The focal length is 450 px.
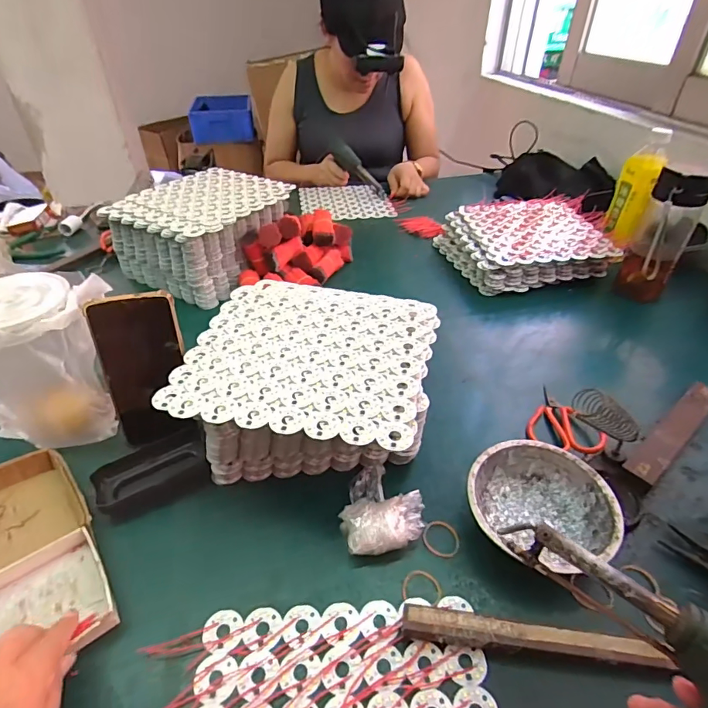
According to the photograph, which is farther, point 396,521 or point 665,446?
point 665,446

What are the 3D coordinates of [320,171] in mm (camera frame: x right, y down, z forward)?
(-87, -472, 1153)

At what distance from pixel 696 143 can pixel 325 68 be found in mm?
827

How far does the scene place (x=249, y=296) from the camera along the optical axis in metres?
0.540

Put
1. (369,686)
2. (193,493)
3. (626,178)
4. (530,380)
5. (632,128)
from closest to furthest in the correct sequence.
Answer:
1. (369,686)
2. (193,493)
3. (530,380)
4. (626,178)
5. (632,128)

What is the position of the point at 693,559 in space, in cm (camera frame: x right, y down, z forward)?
(29.2, 17.7, 38.4)

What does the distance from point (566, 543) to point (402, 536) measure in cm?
15.0

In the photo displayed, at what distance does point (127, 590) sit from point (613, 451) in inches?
18.66

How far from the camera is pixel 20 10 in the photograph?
152.2 centimetres

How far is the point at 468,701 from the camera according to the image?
31.5cm

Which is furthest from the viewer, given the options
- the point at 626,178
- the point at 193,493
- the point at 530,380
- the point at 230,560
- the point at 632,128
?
the point at 632,128

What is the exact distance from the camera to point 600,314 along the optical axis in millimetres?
767

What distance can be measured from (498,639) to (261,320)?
14.45 inches

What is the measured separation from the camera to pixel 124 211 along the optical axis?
2.361 feet

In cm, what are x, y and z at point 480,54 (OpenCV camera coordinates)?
(38.8, -92.1, 137.3)

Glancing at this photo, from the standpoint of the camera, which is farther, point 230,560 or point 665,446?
point 665,446

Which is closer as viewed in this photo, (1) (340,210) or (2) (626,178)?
(2) (626,178)

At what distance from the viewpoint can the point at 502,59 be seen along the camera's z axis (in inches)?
54.23

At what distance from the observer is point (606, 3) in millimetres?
1080

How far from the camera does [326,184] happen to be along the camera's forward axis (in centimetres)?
115.2

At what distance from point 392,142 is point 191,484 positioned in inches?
42.64

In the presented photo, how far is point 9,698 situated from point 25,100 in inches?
82.35

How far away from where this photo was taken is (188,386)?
414mm
